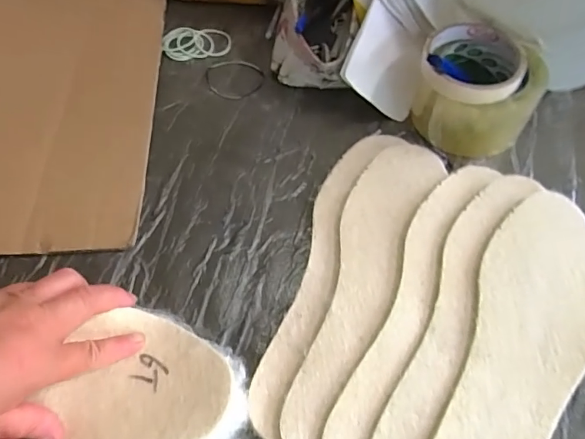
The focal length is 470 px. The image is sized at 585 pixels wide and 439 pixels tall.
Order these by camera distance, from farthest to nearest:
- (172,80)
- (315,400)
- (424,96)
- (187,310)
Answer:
(172,80) > (424,96) > (187,310) > (315,400)

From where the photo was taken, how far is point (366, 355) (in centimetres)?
33.1

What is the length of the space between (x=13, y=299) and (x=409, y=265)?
0.27 m

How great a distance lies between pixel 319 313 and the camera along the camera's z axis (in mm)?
358

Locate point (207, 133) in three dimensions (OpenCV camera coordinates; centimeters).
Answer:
(-8.3, -8.4, 46.2)

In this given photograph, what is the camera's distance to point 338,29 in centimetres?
48.1

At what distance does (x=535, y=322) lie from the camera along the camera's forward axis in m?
0.34

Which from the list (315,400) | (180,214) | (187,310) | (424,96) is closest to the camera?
(315,400)

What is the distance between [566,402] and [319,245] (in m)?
0.20

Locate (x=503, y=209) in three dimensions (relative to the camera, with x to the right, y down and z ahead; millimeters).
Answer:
(172, -8, 384)

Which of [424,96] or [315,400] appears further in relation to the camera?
[424,96]

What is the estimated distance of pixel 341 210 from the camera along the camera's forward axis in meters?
0.40

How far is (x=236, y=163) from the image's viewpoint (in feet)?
1.47

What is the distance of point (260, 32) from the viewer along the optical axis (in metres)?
0.54

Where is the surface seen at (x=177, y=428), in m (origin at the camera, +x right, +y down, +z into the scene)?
(-0.072, 0.131, 0.297)

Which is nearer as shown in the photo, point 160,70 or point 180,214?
point 180,214

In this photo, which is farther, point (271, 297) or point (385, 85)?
point (385, 85)

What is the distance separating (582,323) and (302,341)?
0.665 feet

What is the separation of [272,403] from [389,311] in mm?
106

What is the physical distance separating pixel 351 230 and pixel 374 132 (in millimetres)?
121

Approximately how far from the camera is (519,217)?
1.247 feet

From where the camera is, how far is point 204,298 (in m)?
0.38

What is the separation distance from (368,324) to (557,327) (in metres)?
0.14
